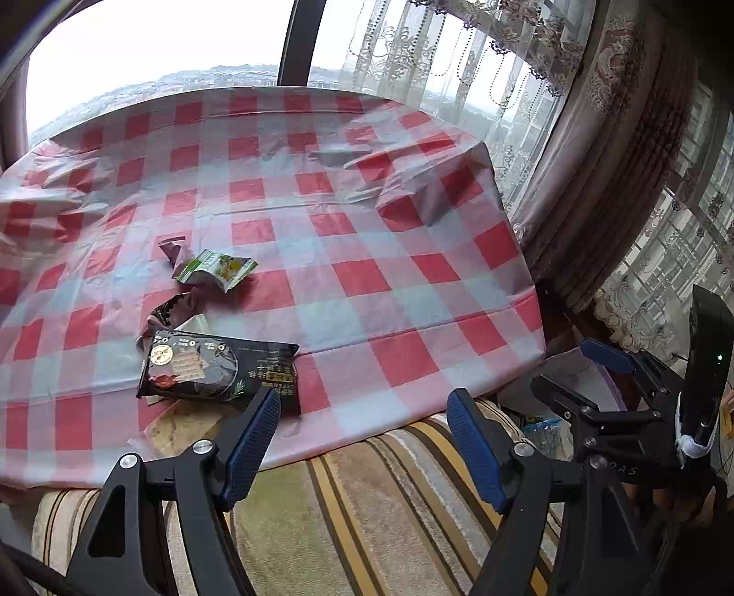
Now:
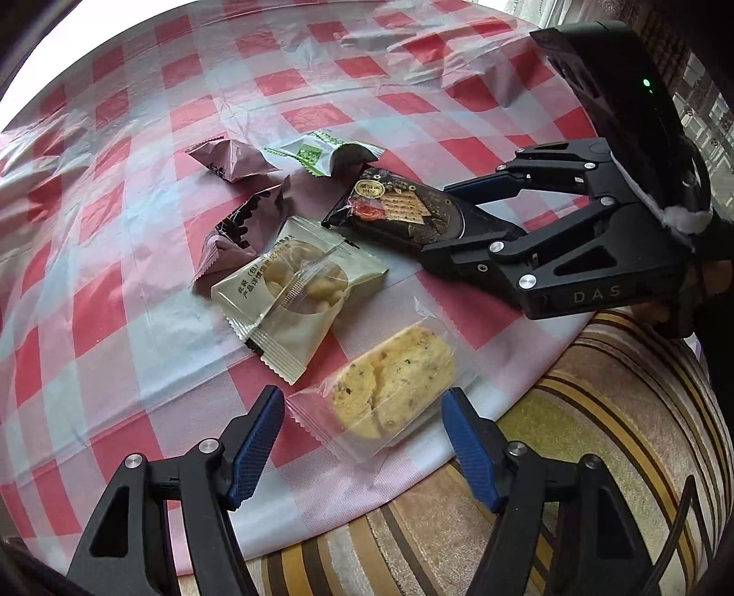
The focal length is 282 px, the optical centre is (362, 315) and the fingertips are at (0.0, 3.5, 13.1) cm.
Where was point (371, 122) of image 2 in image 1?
[288, 242]
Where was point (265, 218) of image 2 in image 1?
[182, 311]
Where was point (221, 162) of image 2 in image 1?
[174, 259]
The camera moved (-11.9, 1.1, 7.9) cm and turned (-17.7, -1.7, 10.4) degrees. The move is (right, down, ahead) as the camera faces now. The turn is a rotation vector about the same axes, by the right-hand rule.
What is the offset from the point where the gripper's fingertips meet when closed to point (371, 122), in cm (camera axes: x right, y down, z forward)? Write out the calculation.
In image 1: (288, 242)
Lens distortion: too large to triangulate
Estimated depth ≈ 22.8 cm
Right of the camera ≈ 0.9 cm
Down from the camera ≈ -18.7 cm
Offset = (right, down, depth) − fingertips = (0.9, -18.7, 22.8) − (0.0, 3.5, 13.1) = (0.9, -22.2, 9.7) cm
Would closing now pinch that exact spot? no
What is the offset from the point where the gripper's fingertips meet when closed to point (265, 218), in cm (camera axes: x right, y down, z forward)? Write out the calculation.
In image 1: (182, 311)
Lens distortion: too large to triangulate
Estimated depth ≈ 14.7 cm
Right of the camera ≈ -5.5 cm
Down from the camera ≈ -5.5 cm
Offset = (right, down, depth) − fingertips = (-5.5, -5.5, 14.7) − (0.0, 3.5, 13.1) = (-5.5, -9.0, 1.6) cm
Would closing now pinch that exact spot? no
